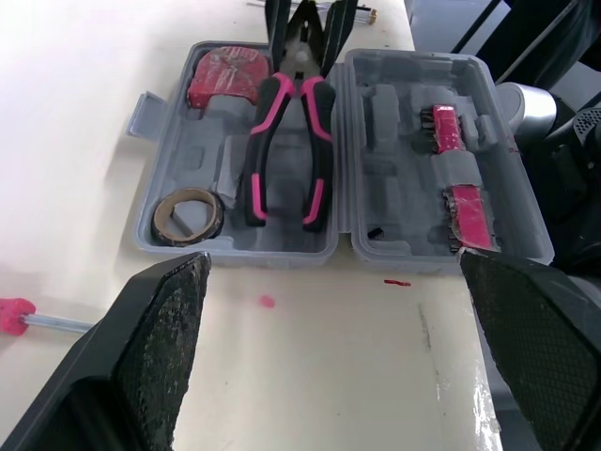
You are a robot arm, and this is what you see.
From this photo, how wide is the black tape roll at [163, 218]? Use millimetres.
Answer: 42 millimetres
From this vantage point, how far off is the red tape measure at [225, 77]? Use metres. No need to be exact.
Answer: 0.28 metres
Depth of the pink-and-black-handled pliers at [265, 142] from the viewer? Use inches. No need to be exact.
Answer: 9 inches
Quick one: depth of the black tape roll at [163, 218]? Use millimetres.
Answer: 227 millimetres
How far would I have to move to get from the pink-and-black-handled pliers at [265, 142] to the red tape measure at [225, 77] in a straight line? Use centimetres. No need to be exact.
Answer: 9 centimetres
